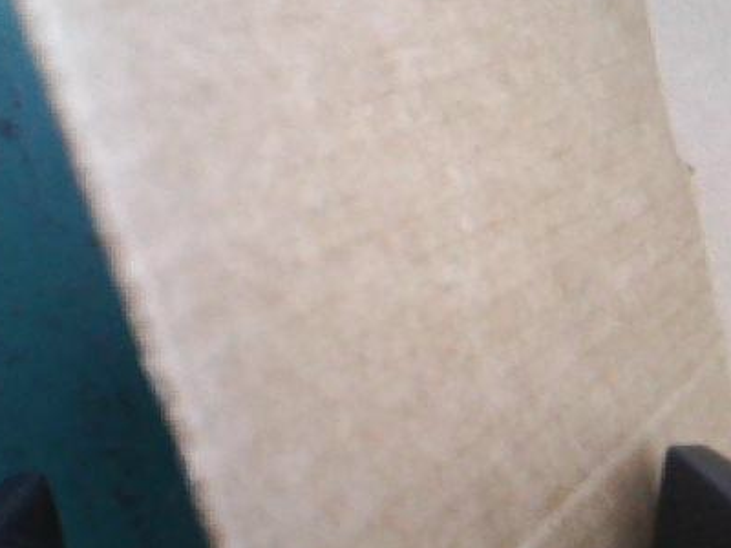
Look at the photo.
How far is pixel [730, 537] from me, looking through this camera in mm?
99 mm
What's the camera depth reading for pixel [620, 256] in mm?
137 mm
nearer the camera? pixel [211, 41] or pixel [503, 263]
Pixel [211, 41]
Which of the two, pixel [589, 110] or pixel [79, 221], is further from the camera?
Pixel [79, 221]
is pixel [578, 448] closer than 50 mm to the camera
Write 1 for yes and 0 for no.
0
